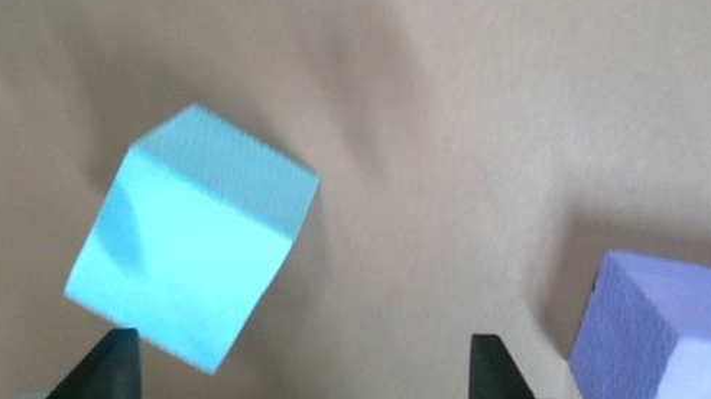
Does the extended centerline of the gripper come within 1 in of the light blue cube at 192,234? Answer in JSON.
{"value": false}
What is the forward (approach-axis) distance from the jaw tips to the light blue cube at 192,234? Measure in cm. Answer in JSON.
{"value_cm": 1.2}
